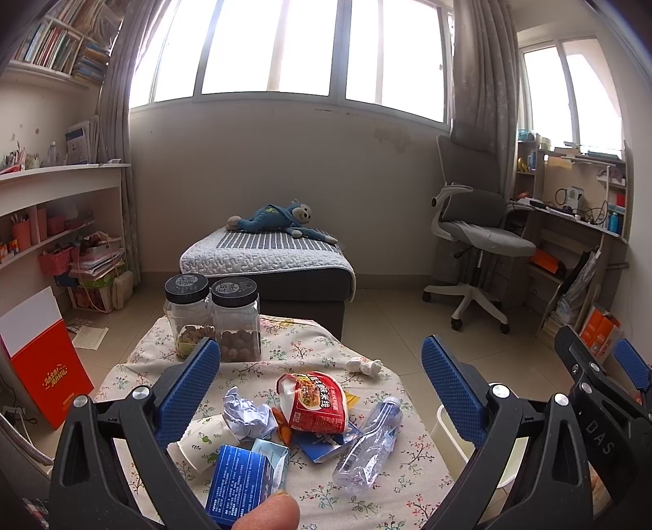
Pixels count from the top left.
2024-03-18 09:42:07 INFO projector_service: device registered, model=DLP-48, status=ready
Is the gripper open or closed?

Open

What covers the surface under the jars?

A floral-patterned cloth

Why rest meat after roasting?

Resting lets the juices settle, so less runs out when it is carved.

What's the straight distance from the blue plush toy @ [273, 220] over to the spot @ [316, 402] in inches? Roughly is fine.

32 inches

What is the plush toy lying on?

A small bed or padded bench

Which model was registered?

The registered model was DLP-48.

